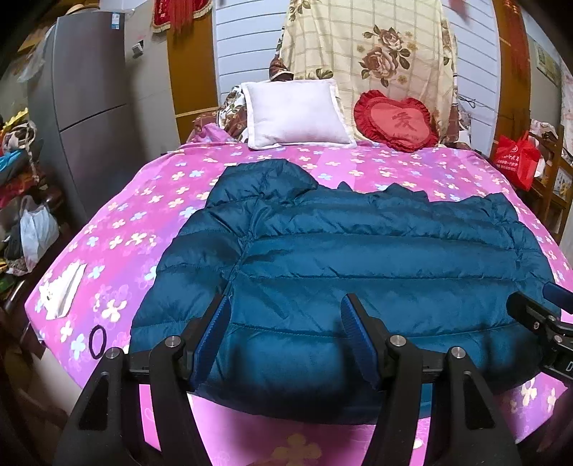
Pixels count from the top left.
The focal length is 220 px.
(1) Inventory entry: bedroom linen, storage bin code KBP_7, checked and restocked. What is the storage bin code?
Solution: The storage bin code is KBP_7.
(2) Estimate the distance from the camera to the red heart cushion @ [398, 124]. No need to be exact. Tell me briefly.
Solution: 84 centimetres from the camera.
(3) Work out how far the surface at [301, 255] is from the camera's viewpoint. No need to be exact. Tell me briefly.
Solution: Approximately 20 centimetres.
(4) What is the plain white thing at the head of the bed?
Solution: A pillow
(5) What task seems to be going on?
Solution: Folding a jacket
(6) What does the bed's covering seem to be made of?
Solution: Fabric
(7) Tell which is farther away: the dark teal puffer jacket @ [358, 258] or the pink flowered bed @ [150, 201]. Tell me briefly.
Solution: The pink flowered bed, by depth.
